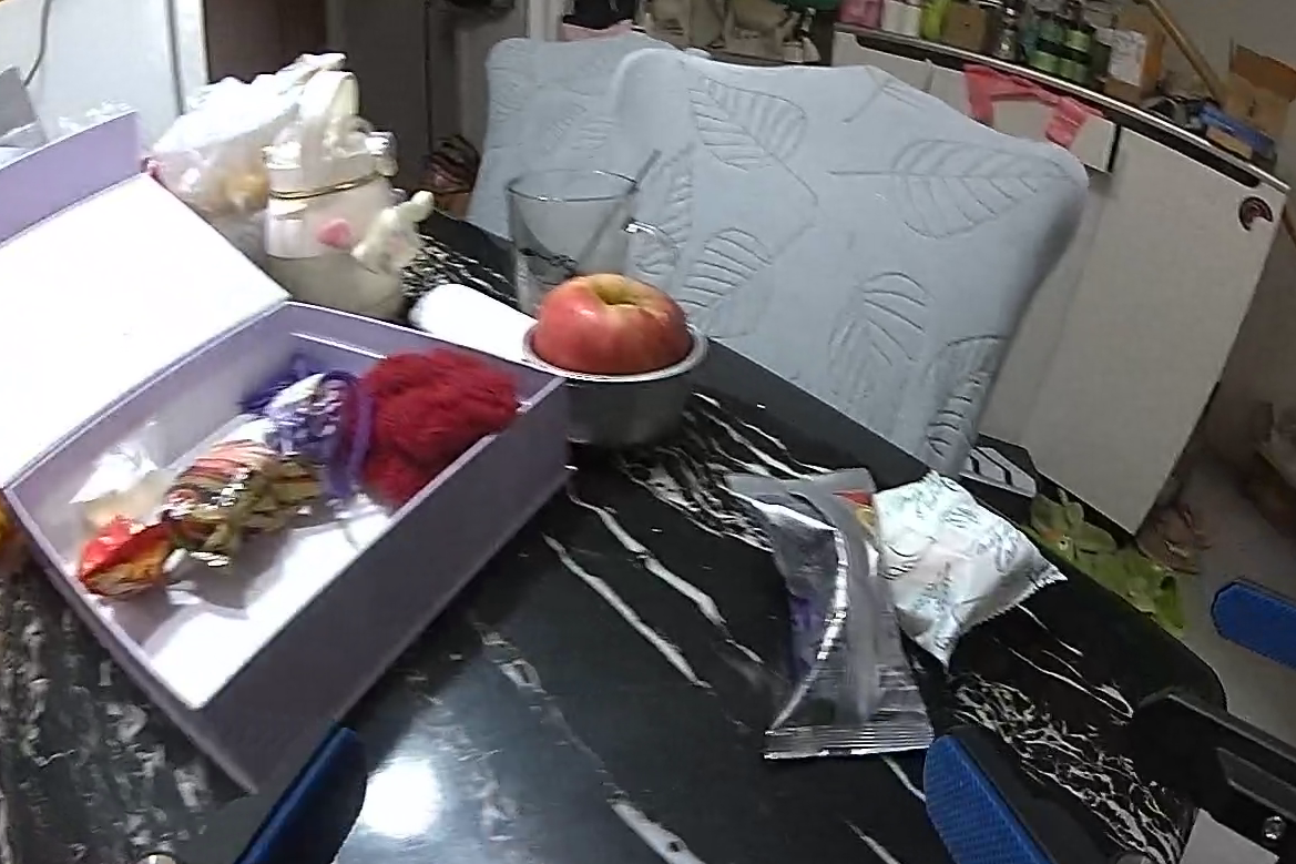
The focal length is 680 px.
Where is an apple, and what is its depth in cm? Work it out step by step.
Position in the image: (595, 321)
Edge pixels: (536, 324), (686, 324)
Size in pixels = 686 - 536 = 150 px
True size ~ 7.7 cm
Depth = focal length * true size / size in pixels = 680 * 7.7 / 150 = 34.9 cm
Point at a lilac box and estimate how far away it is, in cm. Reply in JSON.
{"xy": [263, 651], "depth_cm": 19.3}
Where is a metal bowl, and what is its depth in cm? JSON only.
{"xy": [614, 412], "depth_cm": 33.7}
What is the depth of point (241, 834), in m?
0.072
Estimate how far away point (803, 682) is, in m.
0.234
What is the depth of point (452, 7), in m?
1.754
